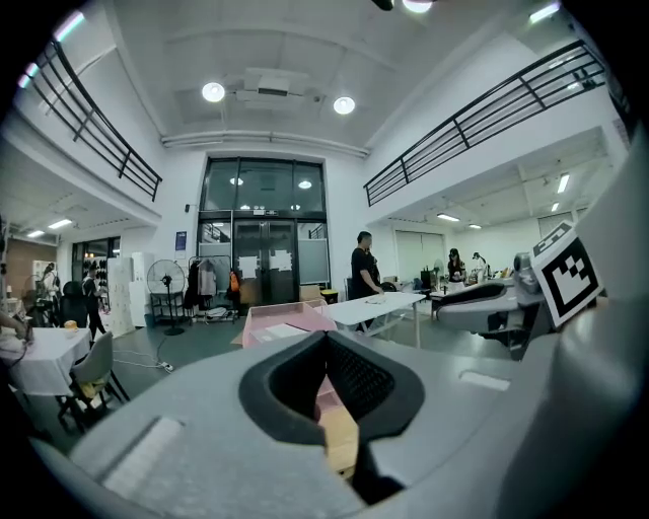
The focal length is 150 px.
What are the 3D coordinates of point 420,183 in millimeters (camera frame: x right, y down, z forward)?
(2051, -1555, 2728)

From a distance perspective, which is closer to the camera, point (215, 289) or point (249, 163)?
point (215, 289)

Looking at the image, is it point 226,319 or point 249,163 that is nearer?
point 226,319

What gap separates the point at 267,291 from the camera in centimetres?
372.6

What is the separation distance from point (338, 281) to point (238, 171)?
4.191m

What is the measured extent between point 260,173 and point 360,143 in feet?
11.007

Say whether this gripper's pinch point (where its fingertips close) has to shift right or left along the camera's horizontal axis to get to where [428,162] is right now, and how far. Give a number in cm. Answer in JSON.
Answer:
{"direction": "right", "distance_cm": 218.6}

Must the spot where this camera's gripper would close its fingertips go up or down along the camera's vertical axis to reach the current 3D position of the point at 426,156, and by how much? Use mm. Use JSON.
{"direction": "up", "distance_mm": 2214}

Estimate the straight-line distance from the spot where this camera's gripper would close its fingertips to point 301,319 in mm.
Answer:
587

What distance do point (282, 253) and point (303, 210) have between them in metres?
1.389

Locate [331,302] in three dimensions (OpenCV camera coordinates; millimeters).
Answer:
(200, 1133, 3732)

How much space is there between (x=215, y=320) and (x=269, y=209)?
3.137 metres

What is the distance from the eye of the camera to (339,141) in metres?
4.170

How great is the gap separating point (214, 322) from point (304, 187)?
14.222 feet

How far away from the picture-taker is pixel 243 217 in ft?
11.960

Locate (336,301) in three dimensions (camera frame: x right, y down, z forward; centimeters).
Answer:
(33.1, 112.4, 378.7)

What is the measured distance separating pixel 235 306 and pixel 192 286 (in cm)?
114.2

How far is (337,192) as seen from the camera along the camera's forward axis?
428.0 cm

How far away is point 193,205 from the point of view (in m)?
3.003

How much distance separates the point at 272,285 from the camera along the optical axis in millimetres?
3780

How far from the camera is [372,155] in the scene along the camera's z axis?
13.969ft

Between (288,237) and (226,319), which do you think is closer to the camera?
(226,319)

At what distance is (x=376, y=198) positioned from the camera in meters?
4.175

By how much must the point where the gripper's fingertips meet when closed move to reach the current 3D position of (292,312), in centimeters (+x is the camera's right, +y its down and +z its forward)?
(-14.3, 19.1, 53.6)

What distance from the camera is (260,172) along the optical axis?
3.911 metres
